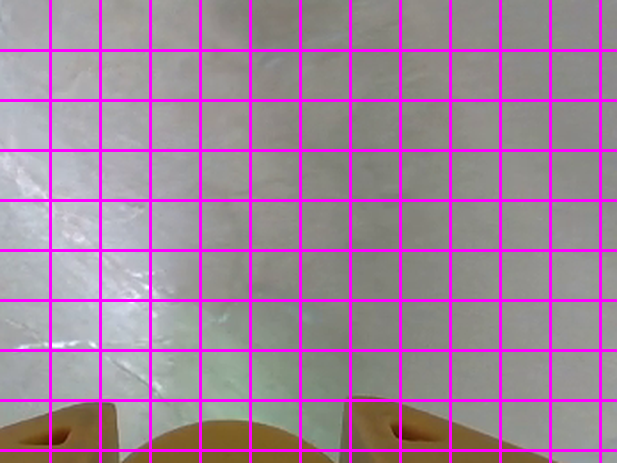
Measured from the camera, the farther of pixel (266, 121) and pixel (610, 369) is pixel (610, 369).
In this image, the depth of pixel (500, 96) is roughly 17.8 cm.
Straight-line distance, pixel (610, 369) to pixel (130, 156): 14.6 cm.
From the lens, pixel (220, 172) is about 17.8 cm away.
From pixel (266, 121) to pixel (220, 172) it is 1.8 cm.
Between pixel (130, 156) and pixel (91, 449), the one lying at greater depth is pixel (130, 156).
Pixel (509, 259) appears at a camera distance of 19.4 cm.
